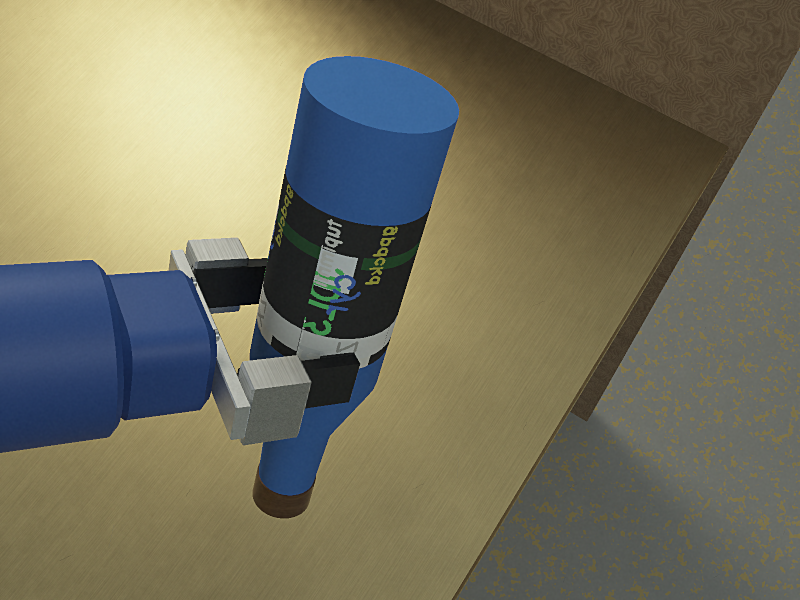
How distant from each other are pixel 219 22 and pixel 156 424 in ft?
1.287

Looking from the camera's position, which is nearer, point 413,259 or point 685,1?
point 413,259

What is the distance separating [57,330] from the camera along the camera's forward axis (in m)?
0.344

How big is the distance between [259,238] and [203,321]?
41.6cm

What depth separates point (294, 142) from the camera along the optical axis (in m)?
0.364

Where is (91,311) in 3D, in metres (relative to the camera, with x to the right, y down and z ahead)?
(-0.113, 0.004, 0.352)

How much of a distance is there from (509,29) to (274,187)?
0.266 m

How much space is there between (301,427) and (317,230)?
109mm

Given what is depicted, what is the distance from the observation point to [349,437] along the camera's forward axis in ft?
2.342

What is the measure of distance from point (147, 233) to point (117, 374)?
0.455 m

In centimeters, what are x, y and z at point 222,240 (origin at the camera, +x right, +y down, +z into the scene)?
(-8.0, -2.7, 43.5)

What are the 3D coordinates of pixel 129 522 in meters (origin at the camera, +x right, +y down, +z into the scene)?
(-0.192, 0.158, 0.683)

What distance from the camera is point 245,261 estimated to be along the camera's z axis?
429 mm

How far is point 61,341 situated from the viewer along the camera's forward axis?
344mm

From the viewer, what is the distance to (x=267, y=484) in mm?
475

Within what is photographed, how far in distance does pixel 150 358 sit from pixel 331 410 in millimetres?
91

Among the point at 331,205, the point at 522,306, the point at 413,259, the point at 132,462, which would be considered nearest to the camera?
the point at 331,205

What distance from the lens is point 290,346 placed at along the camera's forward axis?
402 mm

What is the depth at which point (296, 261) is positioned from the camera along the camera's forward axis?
379 mm

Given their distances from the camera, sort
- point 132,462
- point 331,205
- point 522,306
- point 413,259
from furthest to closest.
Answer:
point 522,306 > point 132,462 > point 413,259 > point 331,205

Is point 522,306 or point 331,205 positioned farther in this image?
point 522,306

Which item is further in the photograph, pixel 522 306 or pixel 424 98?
pixel 522 306

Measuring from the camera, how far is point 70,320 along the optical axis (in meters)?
0.347
